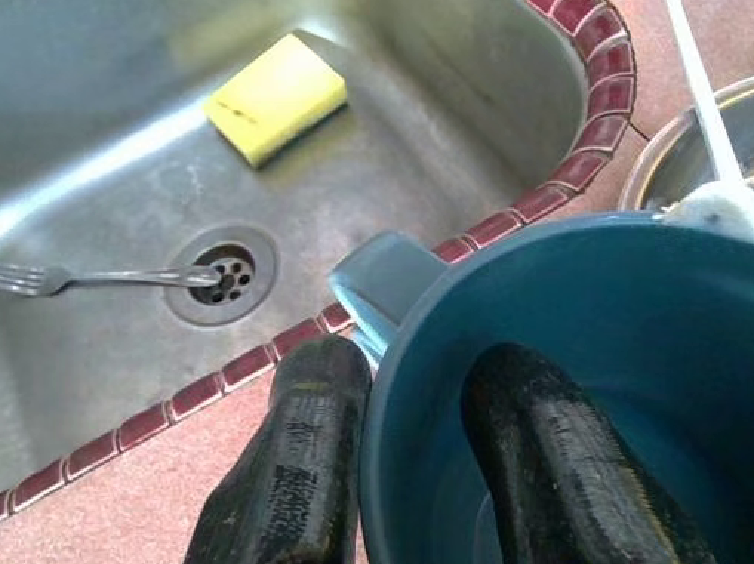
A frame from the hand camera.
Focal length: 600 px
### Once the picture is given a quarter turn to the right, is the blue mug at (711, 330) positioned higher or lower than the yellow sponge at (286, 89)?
lower

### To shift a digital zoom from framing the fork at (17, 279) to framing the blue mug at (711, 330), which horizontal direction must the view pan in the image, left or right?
right

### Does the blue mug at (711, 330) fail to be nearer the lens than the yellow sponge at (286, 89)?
no

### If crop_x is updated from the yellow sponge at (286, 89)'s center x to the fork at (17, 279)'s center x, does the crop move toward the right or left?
left

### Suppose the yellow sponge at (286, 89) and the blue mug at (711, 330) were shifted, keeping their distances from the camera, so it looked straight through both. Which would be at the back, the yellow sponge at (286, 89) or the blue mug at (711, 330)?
the yellow sponge

